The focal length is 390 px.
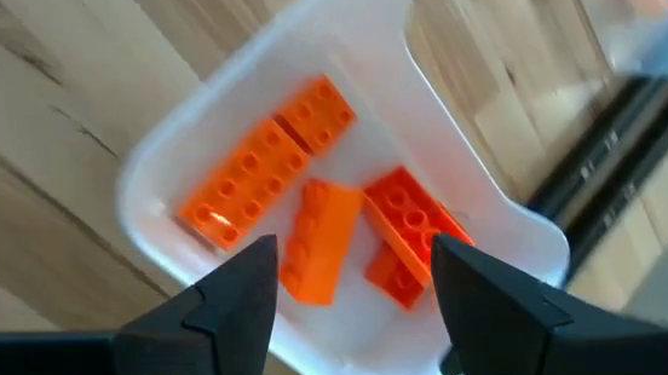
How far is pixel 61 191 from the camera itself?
6.95 inches

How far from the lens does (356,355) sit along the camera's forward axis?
10.35 inches

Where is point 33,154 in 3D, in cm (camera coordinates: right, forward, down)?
(-13.5, 17.0, -1.5)

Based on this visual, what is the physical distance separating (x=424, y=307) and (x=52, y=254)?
225 mm

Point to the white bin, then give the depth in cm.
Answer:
(424, 123), 24.2 cm

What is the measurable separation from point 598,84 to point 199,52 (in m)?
0.33

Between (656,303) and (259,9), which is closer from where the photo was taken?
(259,9)

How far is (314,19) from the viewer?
8.66 inches

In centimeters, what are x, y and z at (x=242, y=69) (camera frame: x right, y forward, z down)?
(-4.9, 20.7, -6.3)

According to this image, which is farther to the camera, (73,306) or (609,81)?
(609,81)

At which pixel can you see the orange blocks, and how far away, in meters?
(248,176), 0.189 meters

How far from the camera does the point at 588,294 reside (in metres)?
0.37

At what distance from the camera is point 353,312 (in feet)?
0.84

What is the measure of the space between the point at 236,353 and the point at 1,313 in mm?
170

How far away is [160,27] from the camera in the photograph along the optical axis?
0.611ft

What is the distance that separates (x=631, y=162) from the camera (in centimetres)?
34.9

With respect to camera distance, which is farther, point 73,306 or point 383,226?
point 383,226

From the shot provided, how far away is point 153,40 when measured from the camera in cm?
18.6

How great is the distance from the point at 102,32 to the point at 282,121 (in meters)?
0.09
